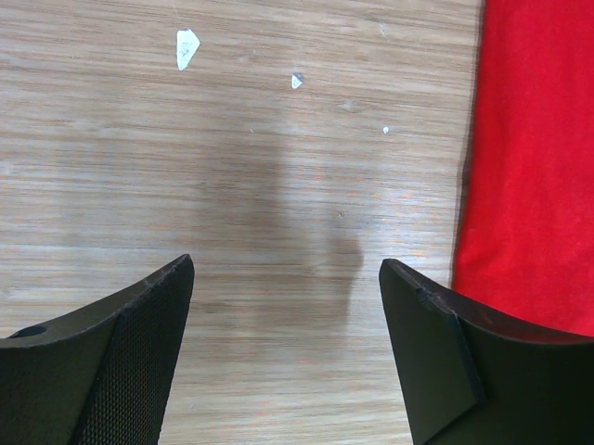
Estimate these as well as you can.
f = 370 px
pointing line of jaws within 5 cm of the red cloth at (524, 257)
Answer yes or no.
No

